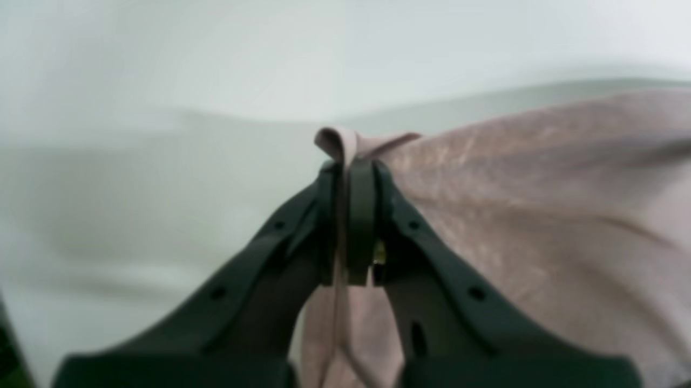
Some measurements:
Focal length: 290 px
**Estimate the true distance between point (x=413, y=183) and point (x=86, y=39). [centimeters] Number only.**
19.3

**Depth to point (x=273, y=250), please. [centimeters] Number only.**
7.3

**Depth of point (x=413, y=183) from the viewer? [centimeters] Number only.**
15.1

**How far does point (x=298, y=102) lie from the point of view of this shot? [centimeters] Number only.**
15.8

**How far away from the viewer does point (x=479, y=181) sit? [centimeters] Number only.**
14.9

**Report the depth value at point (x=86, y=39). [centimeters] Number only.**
15.7

